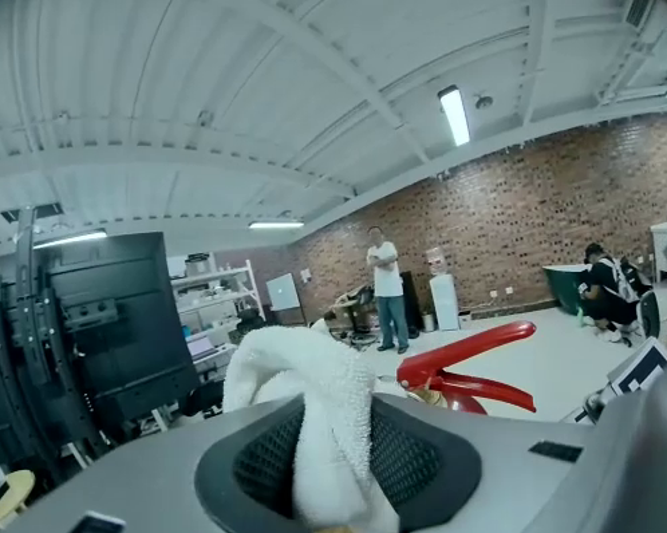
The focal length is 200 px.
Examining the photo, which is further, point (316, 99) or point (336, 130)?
point (336, 130)

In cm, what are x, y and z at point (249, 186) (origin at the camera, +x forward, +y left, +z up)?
(285.4, 124.7, 121.5)

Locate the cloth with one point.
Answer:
(330, 441)

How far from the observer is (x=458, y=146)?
9.055 feet

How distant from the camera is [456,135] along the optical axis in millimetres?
2028

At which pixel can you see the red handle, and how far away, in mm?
(472, 346), 120 mm

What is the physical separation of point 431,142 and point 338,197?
2.08 metres

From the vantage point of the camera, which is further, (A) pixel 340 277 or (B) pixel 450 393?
(A) pixel 340 277

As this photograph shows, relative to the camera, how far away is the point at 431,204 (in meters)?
3.19

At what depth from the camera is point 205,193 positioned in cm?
257.8

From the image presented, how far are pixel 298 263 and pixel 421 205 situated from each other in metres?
3.21

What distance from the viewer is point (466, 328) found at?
8.780ft

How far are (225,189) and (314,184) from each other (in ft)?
4.35

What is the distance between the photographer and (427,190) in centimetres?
319.8

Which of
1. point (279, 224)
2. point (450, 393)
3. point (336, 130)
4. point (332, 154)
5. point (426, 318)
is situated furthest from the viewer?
point (279, 224)

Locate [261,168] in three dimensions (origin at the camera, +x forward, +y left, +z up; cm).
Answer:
(236.5, 88.8, 124.7)

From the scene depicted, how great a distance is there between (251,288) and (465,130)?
419.6 cm

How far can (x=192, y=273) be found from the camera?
2791 mm

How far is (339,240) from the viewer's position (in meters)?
4.38
